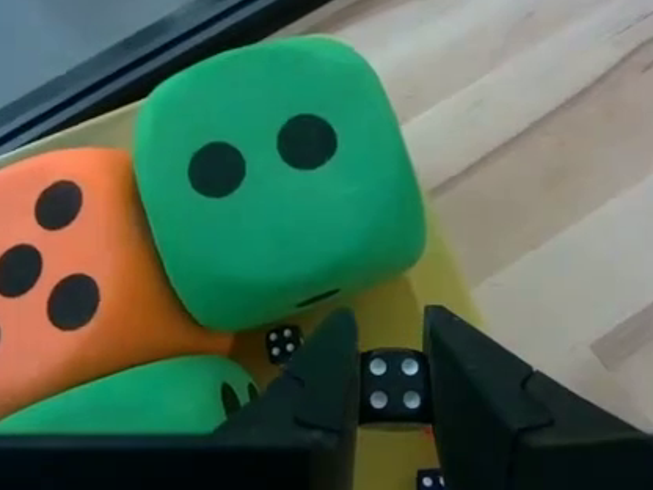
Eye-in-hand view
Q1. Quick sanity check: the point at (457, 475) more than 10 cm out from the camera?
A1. no

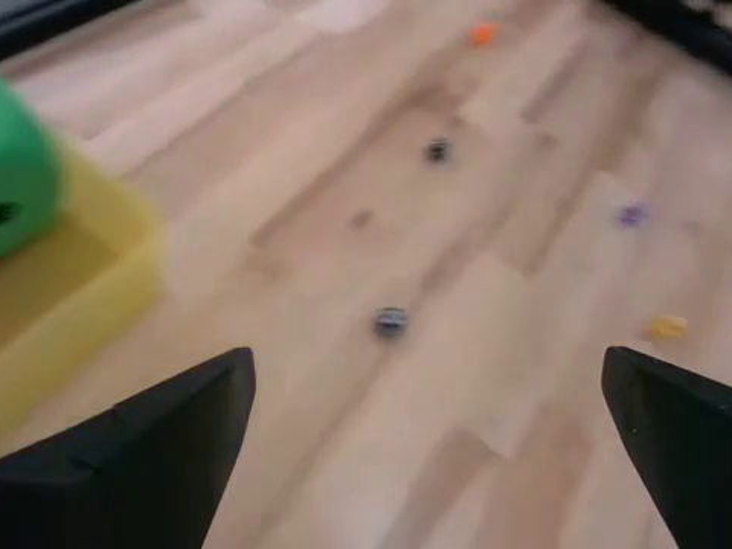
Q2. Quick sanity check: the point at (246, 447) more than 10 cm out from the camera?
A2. yes

